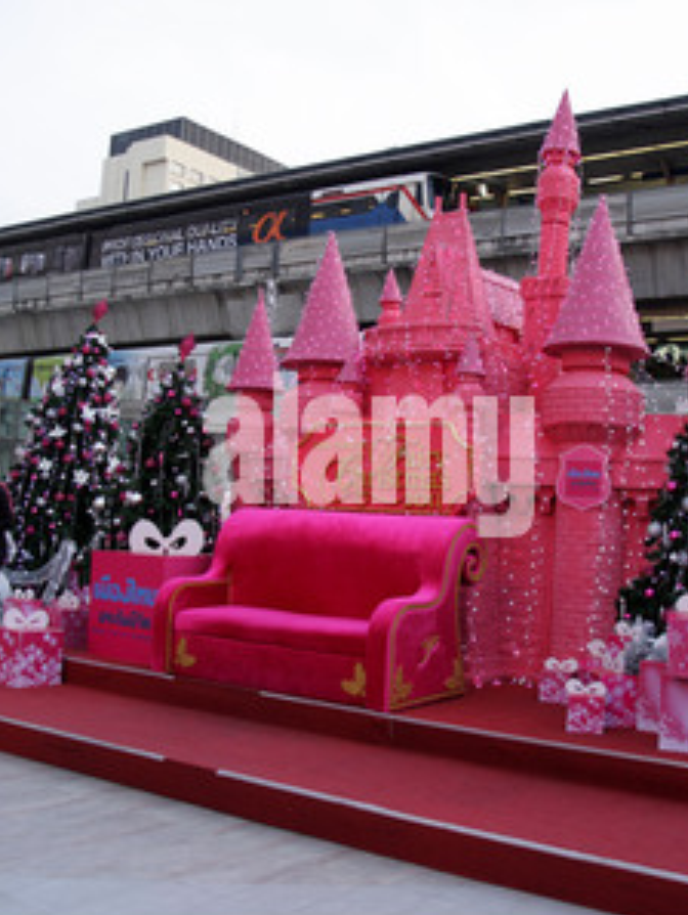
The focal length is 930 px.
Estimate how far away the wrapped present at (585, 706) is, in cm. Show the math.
Endpoints: (576, 678), (576, 734)
True span ≈ 36.1 cm
Span in pixels = 734 − 678 = 56 px
Distance = focal length × true span / span in pixels = 930 × 36.1 / 56 = 599.5 cm
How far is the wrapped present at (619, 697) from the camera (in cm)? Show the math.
Endpoints: (618, 673), (618, 729)
True span ≈ 37.5 cm
Span in pixels = 729 − 673 = 56 px
Distance = focal length × true span / span in pixels = 930 × 37.5 / 56 = 622.8 cm
